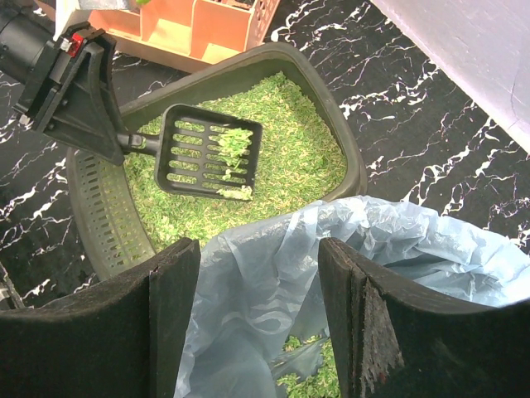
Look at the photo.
**Question:** Could you tell me how far to the left or right the dark slotted scoop is from the fingers, in m? A rough figure will do.
**Answer:** 0.08 to the left

**Question:** Gripper aimed at the pale blue bag liner, within 0.03 metres? Return a boolean.
**Answer:** False

**Question:** Does reaching the litter box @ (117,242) mean moving the hand left or right?
**Answer:** left

**Question:** The litter box: how far in front of the fingers, along the direction the hand points, in m? A rough figure will do. Number only.
**Answer:** 0.13

**Question:** Along the gripper's axis, how far is the dark slotted scoop ahead of the jaws, in m? A rough figure will do. Number only.
**Answer:** 0.19

